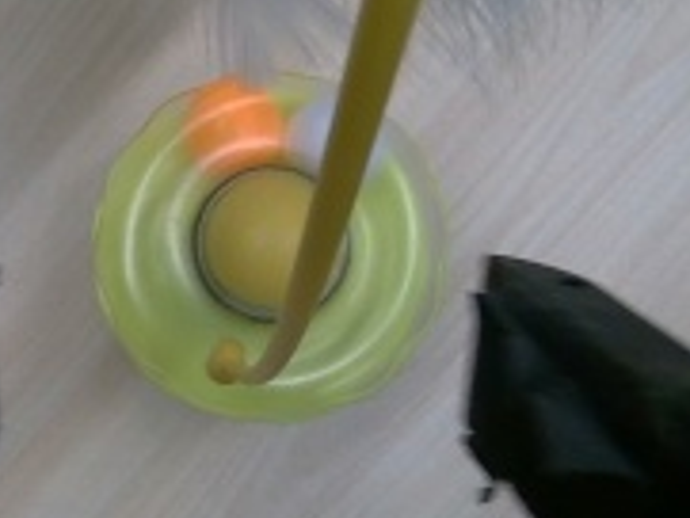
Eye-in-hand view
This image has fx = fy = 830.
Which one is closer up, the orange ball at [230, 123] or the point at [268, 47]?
the orange ball at [230, 123]

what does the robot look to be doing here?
possibly hooking a round green toy

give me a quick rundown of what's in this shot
A round translucent green toy-like object with orange and pale balls sits on a light wood-grain surface, with a yellow hooked stick over it, a dark object at right and grey fuzz at the top.

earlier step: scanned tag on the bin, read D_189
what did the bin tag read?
D_189

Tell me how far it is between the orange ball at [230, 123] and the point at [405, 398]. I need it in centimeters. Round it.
11 cm

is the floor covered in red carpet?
no, it's pale with a wood-like grain

